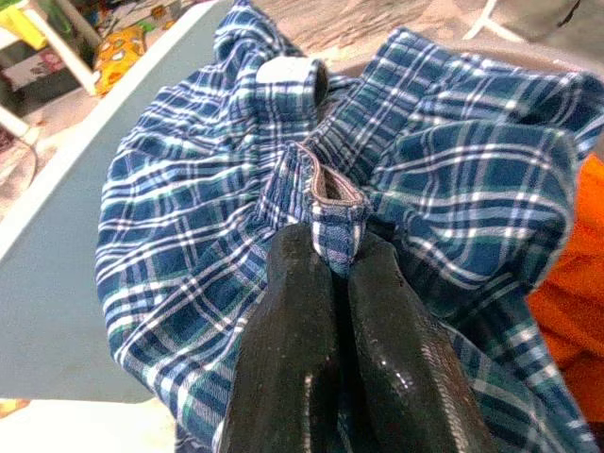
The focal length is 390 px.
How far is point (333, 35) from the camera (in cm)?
132.0
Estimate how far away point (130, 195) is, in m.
0.173
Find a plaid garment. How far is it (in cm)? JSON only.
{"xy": [454, 150], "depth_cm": 12.2}
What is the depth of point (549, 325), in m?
0.174
